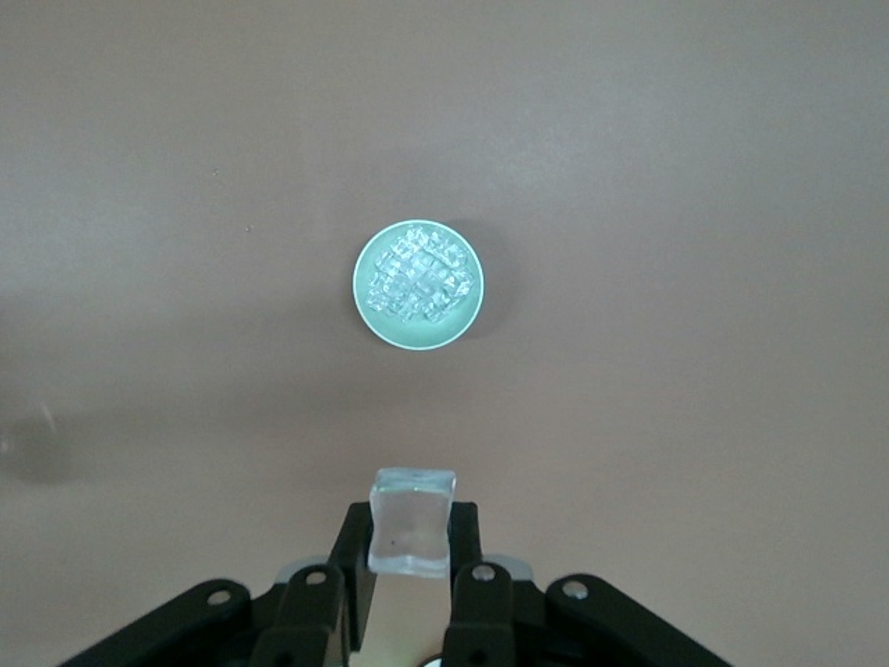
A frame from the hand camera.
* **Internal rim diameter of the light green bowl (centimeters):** 12.2 cm
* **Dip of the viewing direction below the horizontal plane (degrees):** 77 degrees
